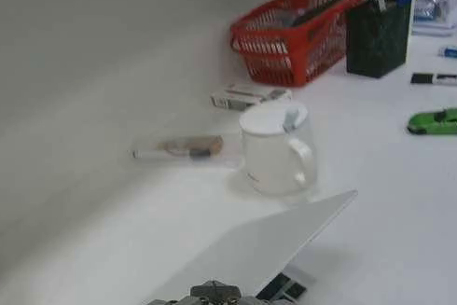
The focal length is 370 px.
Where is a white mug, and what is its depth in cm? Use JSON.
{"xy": [277, 148], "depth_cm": 43.0}
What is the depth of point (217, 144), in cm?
59.3
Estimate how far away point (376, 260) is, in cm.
37.1
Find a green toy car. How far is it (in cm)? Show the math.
Pixel: (446, 120)
Opposite edges: (445, 108), (445, 134)
Apparent size = 134 - 108 = 26 px
True size ≈ 3.6 cm
Distance = focal length * true size / apparent size = 370 * 3.6 / 26 = 51.2 cm
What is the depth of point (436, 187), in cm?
42.0
